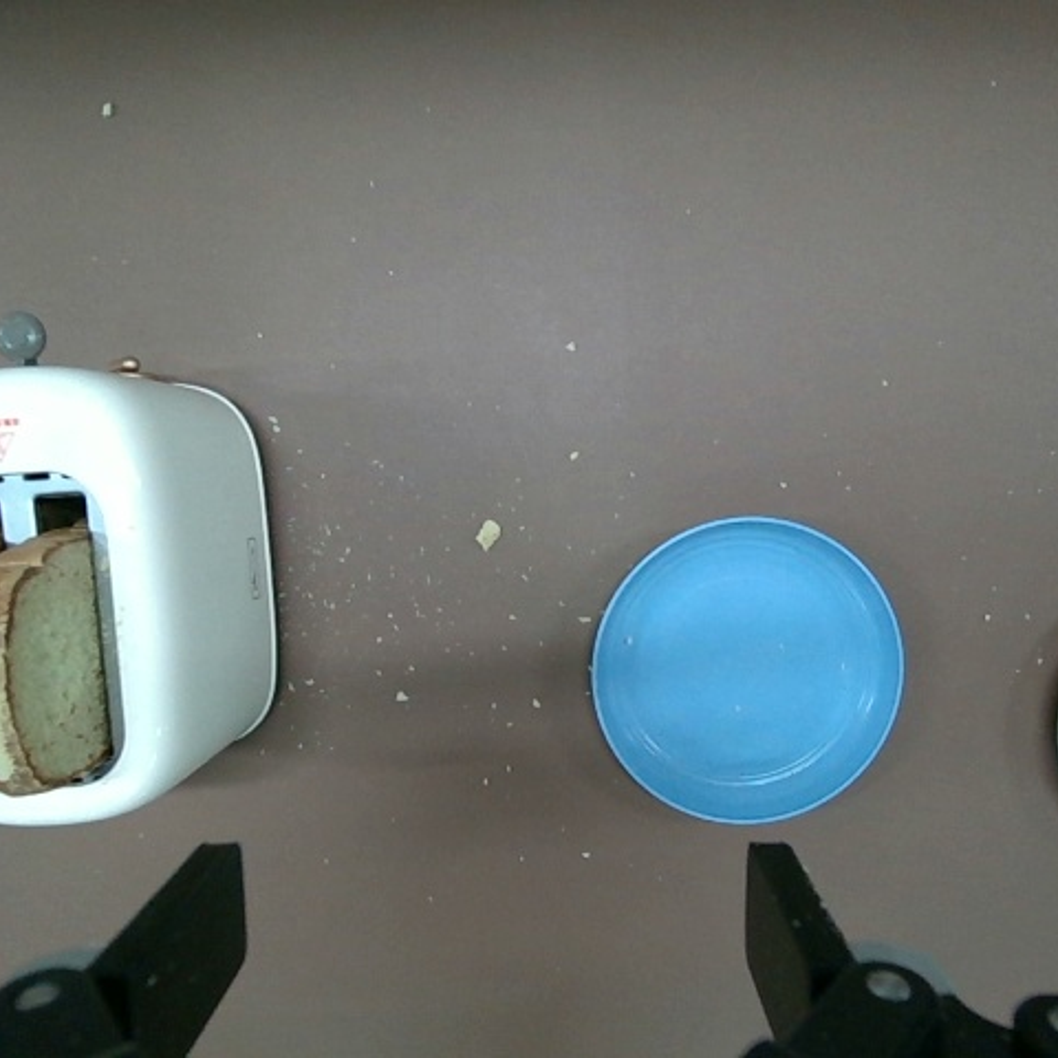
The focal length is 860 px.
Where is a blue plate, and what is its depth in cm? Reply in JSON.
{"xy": [748, 649], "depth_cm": 55.7}
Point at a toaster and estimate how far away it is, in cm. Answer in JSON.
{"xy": [27, 450], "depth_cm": 39.3}
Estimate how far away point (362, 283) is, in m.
0.545
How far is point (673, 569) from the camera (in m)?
0.549
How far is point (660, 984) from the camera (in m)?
0.579
